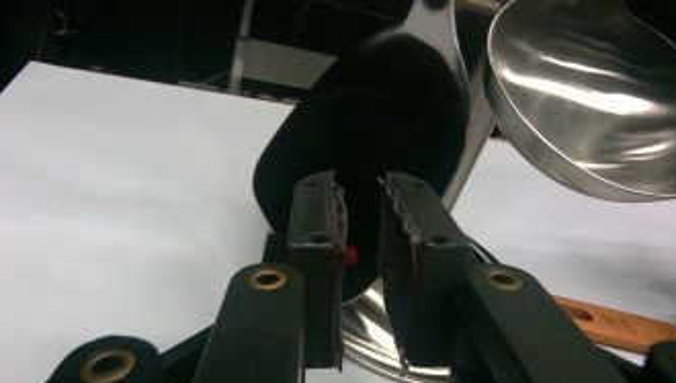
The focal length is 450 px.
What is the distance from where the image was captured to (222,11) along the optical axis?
1.525m

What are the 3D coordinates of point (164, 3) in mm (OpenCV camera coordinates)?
(-590, -641, 1489)

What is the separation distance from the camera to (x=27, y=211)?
201 millimetres

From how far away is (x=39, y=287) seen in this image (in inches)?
6.62

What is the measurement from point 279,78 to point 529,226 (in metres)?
1.457

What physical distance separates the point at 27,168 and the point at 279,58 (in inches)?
58.44

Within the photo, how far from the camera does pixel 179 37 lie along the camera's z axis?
1.498 metres

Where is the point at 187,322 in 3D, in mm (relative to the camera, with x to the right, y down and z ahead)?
(-61, 53, 175)

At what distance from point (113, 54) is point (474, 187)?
5.806ft

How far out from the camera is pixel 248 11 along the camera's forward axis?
1.488 meters

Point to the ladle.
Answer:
(605, 95)

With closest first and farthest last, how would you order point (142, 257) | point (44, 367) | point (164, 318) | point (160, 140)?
point (44, 367)
point (164, 318)
point (142, 257)
point (160, 140)

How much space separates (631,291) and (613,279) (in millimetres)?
13

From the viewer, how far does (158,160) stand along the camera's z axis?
0.897ft

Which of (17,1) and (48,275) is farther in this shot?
(17,1)

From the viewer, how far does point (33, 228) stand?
0.193 meters

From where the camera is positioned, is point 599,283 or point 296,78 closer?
point 599,283

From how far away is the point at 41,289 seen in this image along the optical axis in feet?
0.551
